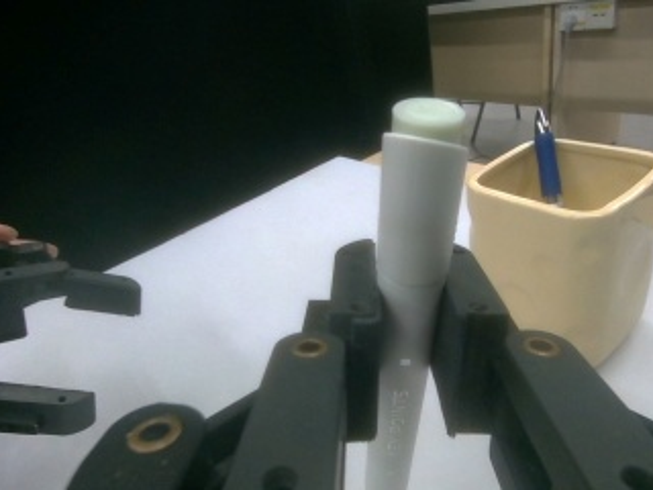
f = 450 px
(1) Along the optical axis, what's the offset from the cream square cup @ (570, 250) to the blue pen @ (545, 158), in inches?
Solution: 2.3 inches behind.
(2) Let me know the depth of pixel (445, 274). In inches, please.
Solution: Depth: 3.3 inches.
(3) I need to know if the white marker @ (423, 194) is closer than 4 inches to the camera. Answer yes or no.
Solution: yes
